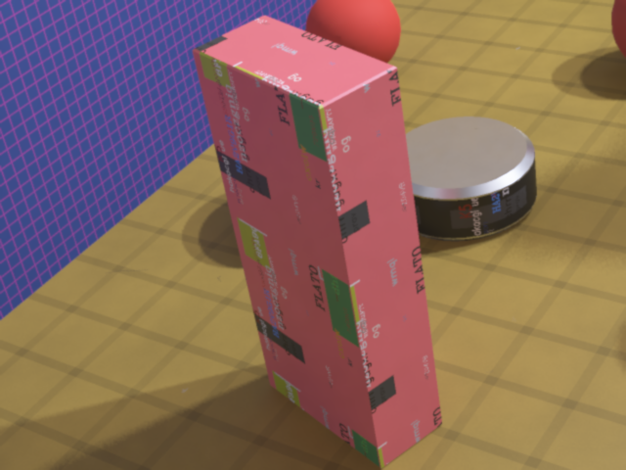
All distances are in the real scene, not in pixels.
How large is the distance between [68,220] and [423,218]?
37.4 centimetres

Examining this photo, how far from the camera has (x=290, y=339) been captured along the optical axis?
537mm

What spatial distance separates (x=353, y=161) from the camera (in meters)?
0.44

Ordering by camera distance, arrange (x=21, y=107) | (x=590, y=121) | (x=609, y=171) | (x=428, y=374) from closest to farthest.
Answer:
1. (x=428, y=374)
2. (x=609, y=171)
3. (x=590, y=121)
4. (x=21, y=107)

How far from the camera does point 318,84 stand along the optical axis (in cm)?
43.6

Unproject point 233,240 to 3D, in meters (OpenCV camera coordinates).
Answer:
(-0.047, 0.003, 0.693)

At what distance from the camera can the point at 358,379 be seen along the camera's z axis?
501mm

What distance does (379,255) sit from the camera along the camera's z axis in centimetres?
47.1

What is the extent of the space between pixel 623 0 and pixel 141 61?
1.300ft

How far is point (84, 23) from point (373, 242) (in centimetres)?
50.2

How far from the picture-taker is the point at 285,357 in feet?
1.81

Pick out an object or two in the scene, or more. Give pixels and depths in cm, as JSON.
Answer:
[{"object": "can", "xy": [470, 177], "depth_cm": 64.3}]

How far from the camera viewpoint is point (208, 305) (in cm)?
64.4

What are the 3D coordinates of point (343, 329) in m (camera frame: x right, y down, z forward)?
(0.013, 0.039, 0.489)

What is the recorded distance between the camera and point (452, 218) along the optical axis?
644mm

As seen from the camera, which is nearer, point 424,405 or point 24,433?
point 424,405

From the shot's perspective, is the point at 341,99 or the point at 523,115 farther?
the point at 523,115

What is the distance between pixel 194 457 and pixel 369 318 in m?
0.12
